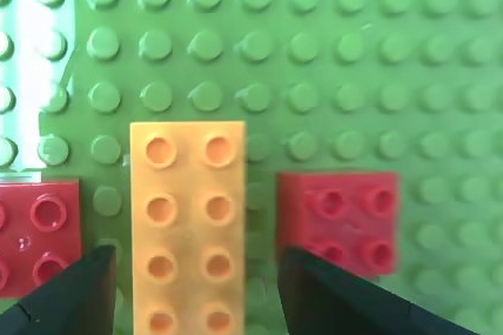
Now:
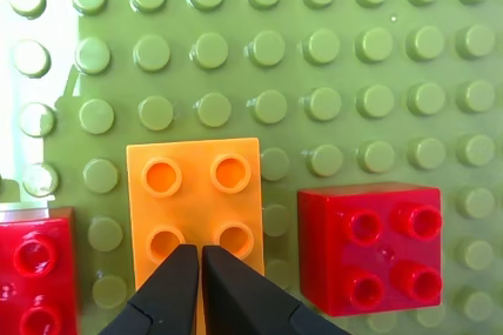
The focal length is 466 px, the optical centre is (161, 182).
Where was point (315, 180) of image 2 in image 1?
[292, 163]
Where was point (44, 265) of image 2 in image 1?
[55, 221]
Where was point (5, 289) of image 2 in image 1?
[21, 241]
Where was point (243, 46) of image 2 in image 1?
[236, 43]
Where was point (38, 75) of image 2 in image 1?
[55, 59]
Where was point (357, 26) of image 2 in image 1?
[335, 31]
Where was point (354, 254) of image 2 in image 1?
[321, 226]
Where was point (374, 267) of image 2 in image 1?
[338, 238]
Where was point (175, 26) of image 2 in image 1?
[177, 22]
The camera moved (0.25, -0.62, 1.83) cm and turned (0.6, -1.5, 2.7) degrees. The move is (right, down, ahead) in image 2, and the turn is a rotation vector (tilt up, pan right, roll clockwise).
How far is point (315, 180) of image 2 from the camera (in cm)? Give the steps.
Same point in image 1: (292, 163)
Lens distortion: small
With the camera's turn undone = (292, 163) rotated by (-0.6, 1.5, -2.7) degrees = (304, 161)
Parallax in y = 161 - 180 = -19 px
Pixels from centre = 161 - 182 = -21 px
Depth = (focal length * move down - pixels from centre * move ahead) / parallax = (466 * (-0.62) - (-21) * 1.83) / (-19) = (-288.92 - (-38.43)) / (-19) = -250.49 / (-19) = 13.2 cm
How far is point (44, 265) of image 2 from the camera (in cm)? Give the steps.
Same point in image 1: (55, 221)
Lens distortion: small
With the camera's turn undone = (55, 221) rotated by (-0.6, 1.5, -2.7) degrees = (70, 230)
Parallax in y = 230 - 265 = -35 px
Pixels from centre = 230 - 182 = 48 px
Depth = (focal length * move down - pixels from centre * move ahead) / parallax = (466 * (-0.62) - 48 * 1.83) / (-35) = (-288.92 - 87.84) / (-35) = -376.76 / (-35) = 10.8 cm
